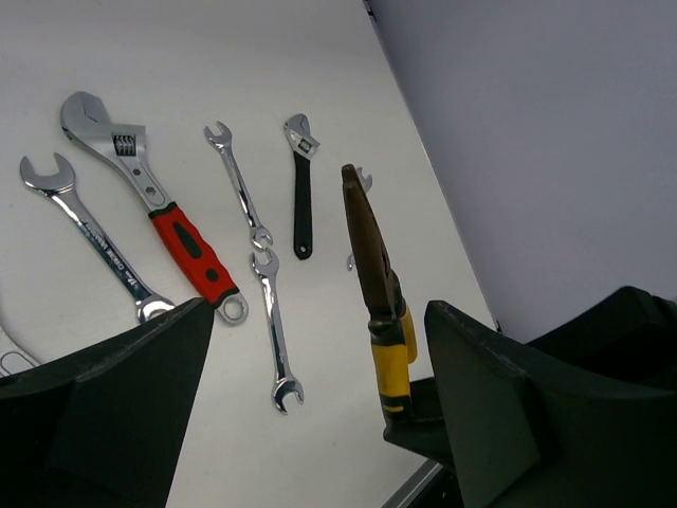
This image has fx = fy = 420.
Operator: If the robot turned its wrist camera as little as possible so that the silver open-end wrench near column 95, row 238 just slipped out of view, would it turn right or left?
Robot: Right
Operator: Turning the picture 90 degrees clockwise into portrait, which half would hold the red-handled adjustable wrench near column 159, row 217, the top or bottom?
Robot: Top
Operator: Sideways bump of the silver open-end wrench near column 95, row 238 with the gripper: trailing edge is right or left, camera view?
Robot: Right
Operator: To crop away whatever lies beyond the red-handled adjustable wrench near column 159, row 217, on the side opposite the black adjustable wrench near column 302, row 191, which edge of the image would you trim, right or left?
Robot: Left
